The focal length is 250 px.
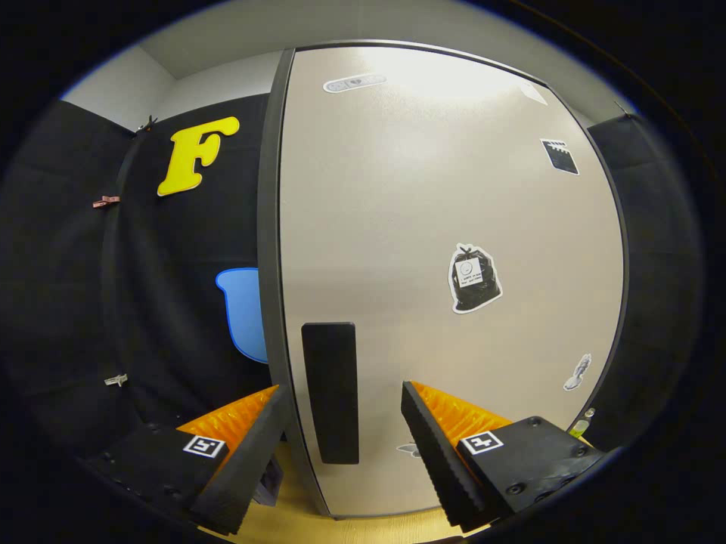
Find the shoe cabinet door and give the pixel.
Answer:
[445, 227]

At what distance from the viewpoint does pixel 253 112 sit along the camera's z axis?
0.563 m

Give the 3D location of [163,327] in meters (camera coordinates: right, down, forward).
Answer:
(-0.577, 0.180, 0.532)

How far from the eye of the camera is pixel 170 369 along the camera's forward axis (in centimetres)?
52.7

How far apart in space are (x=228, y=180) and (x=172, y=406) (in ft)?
2.793

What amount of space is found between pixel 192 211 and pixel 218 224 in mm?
105

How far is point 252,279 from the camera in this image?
0.560 meters

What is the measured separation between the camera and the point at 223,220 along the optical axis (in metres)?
0.574

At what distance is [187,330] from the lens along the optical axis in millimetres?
551

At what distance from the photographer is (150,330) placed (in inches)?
20.44

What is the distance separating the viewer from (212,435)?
0.071 meters

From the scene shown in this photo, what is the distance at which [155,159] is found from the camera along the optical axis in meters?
0.520

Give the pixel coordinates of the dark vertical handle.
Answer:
(330, 391)

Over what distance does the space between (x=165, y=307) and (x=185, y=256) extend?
7.17 inches

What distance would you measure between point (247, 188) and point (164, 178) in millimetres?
320

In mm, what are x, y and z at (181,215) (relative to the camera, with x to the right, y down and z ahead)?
(-510, -192, 552)
